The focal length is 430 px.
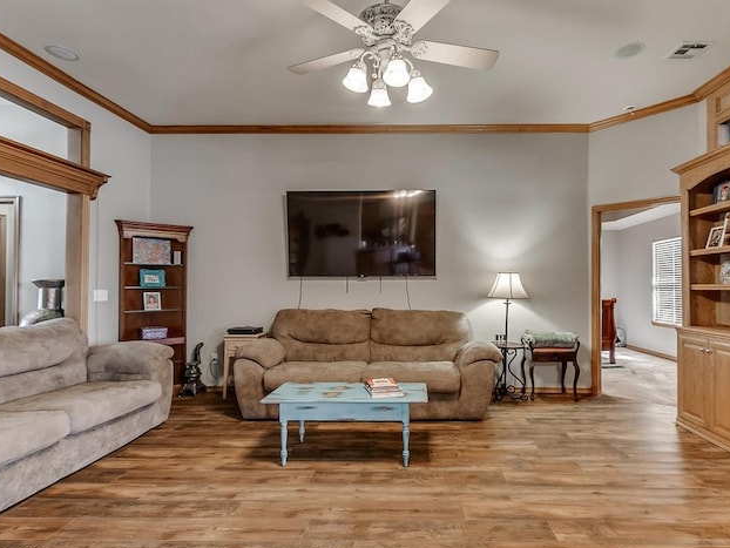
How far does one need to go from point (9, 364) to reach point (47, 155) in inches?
63.2

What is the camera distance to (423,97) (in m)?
2.57

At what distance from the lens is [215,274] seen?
15.8 ft

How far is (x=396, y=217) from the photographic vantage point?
4647 millimetres

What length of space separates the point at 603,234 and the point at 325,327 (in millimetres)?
6922

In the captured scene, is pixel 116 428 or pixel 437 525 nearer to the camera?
pixel 437 525

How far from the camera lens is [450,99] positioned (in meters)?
3.99

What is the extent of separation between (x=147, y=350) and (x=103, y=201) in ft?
5.40

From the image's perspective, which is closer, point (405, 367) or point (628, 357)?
point (405, 367)

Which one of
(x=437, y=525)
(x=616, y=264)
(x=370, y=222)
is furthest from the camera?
(x=616, y=264)

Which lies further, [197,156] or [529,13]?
[197,156]

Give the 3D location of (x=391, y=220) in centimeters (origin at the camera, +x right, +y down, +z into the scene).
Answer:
(29, -58, 465)

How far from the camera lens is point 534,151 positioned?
4696 millimetres

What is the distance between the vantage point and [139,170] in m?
4.68

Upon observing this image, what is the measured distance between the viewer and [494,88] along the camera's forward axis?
3773 millimetres

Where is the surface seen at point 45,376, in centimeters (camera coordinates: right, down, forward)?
(-228, 73, 306)

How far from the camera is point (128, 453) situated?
302cm

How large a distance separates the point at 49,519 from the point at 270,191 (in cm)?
346

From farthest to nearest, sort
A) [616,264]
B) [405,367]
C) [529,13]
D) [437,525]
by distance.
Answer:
[616,264]
[405,367]
[529,13]
[437,525]

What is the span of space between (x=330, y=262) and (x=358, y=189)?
866 mm

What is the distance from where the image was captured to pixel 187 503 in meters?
2.33

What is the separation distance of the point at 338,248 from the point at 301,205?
0.62 metres

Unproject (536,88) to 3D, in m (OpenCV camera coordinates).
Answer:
(1.51, -1.63, 3.77)
